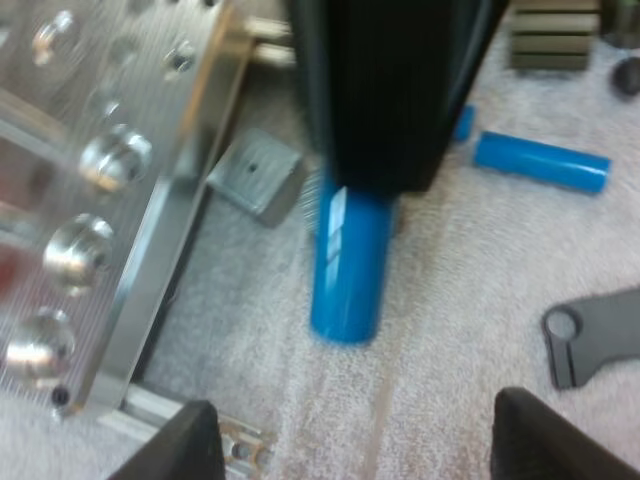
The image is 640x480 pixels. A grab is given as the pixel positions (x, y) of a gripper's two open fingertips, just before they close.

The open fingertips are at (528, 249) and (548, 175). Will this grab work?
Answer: No

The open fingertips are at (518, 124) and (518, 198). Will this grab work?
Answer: Yes

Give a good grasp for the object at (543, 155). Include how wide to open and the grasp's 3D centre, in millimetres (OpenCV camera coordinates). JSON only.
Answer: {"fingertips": [[527, 201], [551, 130]], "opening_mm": 40, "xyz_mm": [107, -44, 316]}

